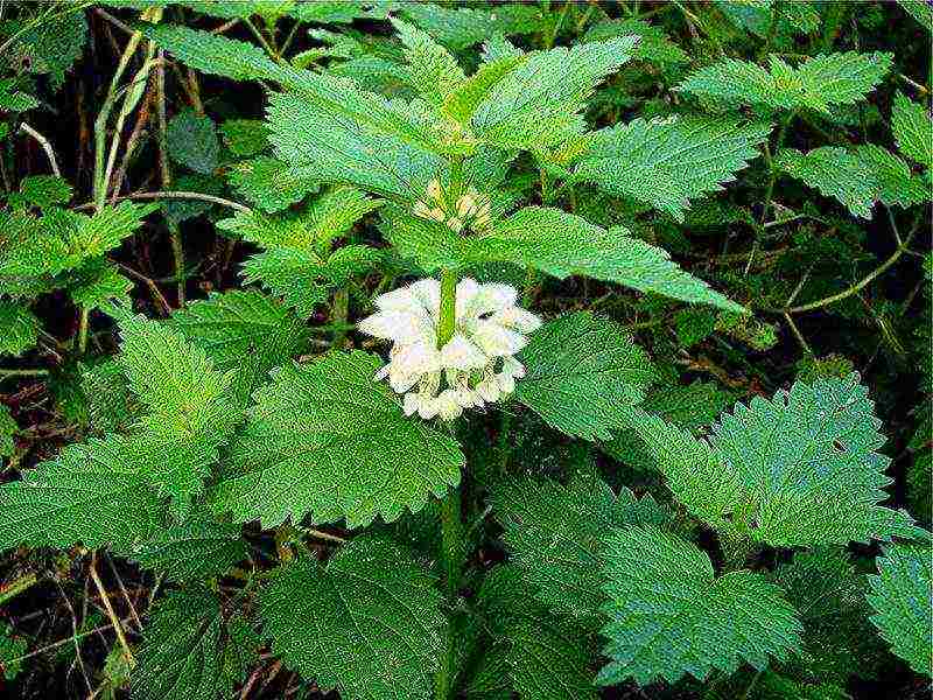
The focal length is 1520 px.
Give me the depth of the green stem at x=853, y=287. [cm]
51.0cm

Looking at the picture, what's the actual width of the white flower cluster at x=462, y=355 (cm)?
4.0cm

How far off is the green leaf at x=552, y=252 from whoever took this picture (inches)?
13.2in

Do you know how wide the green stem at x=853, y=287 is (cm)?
0.3cm

